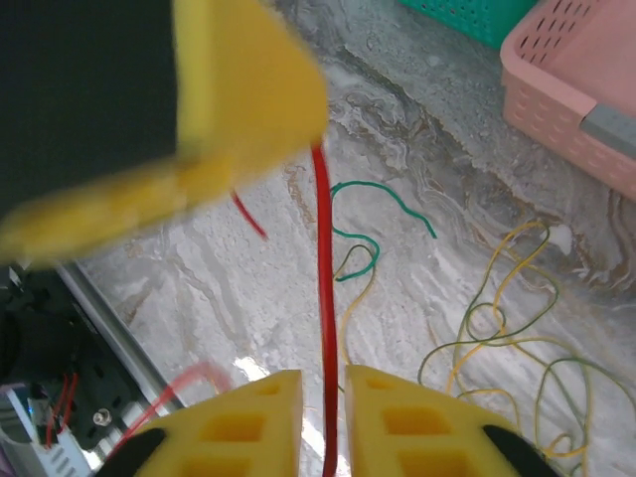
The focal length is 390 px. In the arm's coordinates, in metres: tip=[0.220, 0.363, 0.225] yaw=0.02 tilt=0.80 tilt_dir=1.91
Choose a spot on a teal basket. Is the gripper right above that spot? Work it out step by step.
Teal basket: pixel (487, 20)
Where the gripper would land: (410, 367)
Offset right in the picture ≈ 0.081 m
Offset up in the picture ≈ 0.237 m
Picture right, in the arm's axes = (cos(yaw), sin(yaw)) = (cos(0.02), sin(0.02)) = (1.000, 0.020)
Picture up, in the arm's axes = (-sin(yaw), cos(yaw)) = (-0.020, 1.000)
Move = offset right × picture right + offset up × picture up = 0.081 × (1.000, 0.020) + 0.237 × (-0.020, 1.000) = (0.076, 0.239) m
Target = tip + move = (0.220, 0.363) + (0.076, 0.239) = (0.296, 0.602) m
Distance to move = √(0.076² + 0.239²) = 0.251 m
Lined up (within 0.02 m)? 0.251 ≥ 0.02, so no
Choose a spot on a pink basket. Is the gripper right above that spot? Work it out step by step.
Pink basket: pixel (568, 57)
Where the gripper would land: (410, 367)
Offset right in the picture ≈ 0.141 m
Offset up in the picture ≈ 0.224 m
Picture right, in the arm's axes = (cos(yaw), sin(yaw)) = (cos(0.02), sin(0.02)) = (1.000, 0.020)
Picture up, in the arm's axes = (-sin(yaw), cos(yaw)) = (-0.020, 1.000)
Move = offset right × picture right + offset up × picture up = 0.141 × (1.000, 0.020) + 0.224 × (-0.020, 1.000) = (0.137, 0.227) m
Target = tip + move = (0.220, 0.363) + (0.137, 0.227) = (0.357, 0.590) m
Distance to move = √(0.137² + 0.227²) = 0.265 m
Lined up (within 0.02 m)? 0.265 ≥ 0.02, so no
